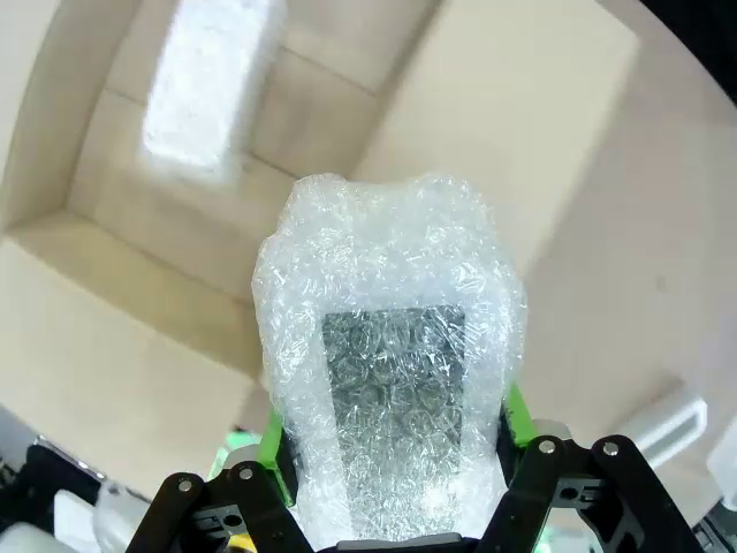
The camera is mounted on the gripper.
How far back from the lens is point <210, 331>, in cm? 30.9 centimetres.
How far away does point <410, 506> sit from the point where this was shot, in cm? 12.8 centimetres.
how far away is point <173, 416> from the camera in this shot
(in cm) 27.4 centimetres.
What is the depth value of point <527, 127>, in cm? 22.6 centimetres.
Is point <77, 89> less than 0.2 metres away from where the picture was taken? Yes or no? No.
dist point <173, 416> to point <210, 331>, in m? 0.073 metres.
